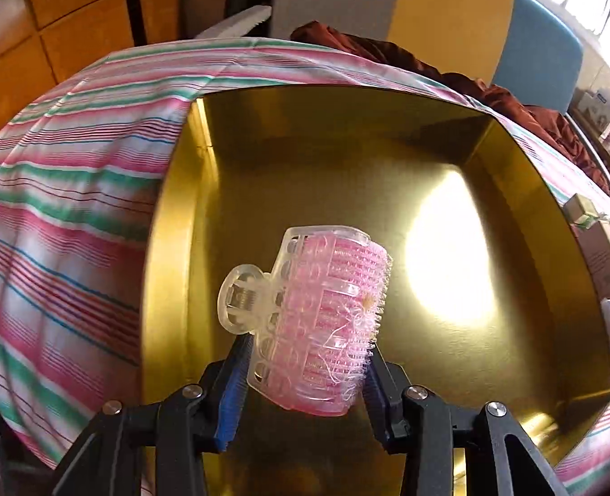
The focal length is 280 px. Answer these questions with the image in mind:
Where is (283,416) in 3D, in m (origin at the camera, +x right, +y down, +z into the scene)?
(-0.011, 0.084, 0.120)

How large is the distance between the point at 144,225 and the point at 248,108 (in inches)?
4.58

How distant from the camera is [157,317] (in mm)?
100

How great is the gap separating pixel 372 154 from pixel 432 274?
0.372 ft

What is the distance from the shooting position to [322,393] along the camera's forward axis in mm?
85

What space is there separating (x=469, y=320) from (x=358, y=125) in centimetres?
17.8

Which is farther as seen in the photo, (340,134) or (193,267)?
(340,134)

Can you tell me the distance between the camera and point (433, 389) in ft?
0.426

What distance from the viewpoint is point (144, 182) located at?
19.3 cm

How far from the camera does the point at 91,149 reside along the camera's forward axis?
8.52 inches

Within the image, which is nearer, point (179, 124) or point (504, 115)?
point (179, 124)

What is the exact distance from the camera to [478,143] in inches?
9.06

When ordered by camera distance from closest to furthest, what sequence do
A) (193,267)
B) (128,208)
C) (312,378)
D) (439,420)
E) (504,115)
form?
(439,420) < (312,378) < (193,267) < (128,208) < (504,115)

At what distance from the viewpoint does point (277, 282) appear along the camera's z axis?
10.7 centimetres

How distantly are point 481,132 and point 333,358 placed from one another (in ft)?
0.864

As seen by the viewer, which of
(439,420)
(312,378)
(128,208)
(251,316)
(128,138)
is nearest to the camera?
(439,420)

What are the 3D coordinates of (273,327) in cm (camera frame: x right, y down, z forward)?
(-1.2, 2.9, 9.9)

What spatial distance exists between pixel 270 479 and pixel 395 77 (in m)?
0.432

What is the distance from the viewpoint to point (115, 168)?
199 millimetres

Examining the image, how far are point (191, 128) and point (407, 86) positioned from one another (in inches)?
11.31

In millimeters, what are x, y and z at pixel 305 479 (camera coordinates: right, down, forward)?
(1, 115, 103)

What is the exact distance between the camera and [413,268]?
0.554 feet

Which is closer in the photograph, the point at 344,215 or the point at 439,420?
the point at 439,420
